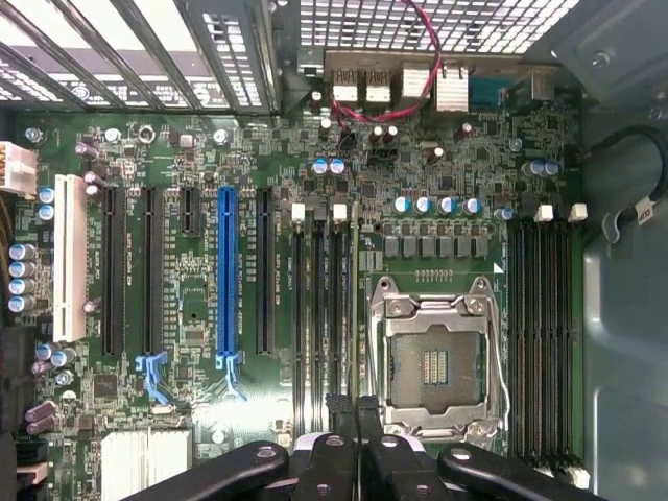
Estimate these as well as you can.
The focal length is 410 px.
[request] How far are the point at <406, 118> and the point at <540, 468> from each other?
1) 5.1 inches
2) 8.3 inches
[reply] 2
[request] Estimate the camera's range to the point at <540, 468>.
1) 17.6 inches
2) 4.5 inches
3) 8.9 inches
4) 35.1 inches
[reply] 3
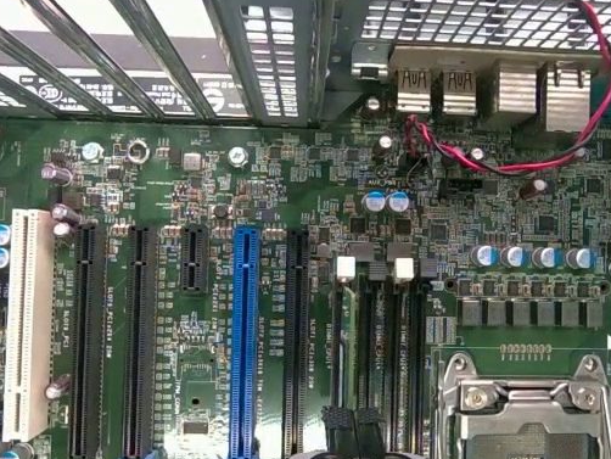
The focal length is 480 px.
[request] How far are the point at <302, 15> and the point at <3, 89> from each other?
1) 4.7 inches
2) 8.4 inches
[reply] 1
[request] Estimate the camera's range to the point at <578, 188>.
1) 7.8 inches
2) 11.1 inches
[reply] 1
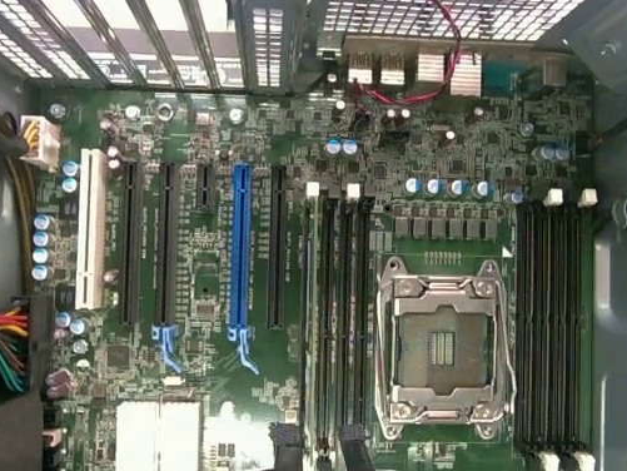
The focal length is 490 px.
[request] How far are the point at <297, 157> and the point at <98, 295> from each other?
1) 5.3 inches
2) 10.4 inches
[reply] 1
[request] Estimate the camera's range to the point at <297, 157>.
1) 11.3 inches
2) 22.1 inches
[reply] 1
